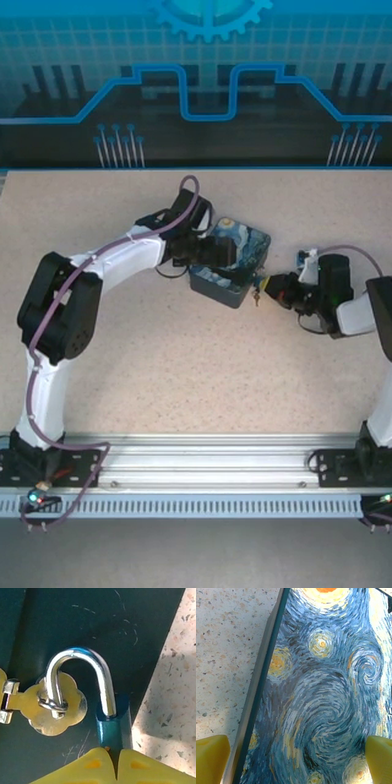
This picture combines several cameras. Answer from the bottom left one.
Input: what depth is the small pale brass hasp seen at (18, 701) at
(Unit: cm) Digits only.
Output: 9.4
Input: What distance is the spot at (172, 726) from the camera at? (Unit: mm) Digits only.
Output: 108
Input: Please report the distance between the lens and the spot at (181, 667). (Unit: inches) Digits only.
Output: 4.1
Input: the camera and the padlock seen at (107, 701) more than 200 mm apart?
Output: no
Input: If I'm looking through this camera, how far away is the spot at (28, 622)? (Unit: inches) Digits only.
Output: 3.4
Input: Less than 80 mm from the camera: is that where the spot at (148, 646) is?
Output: no
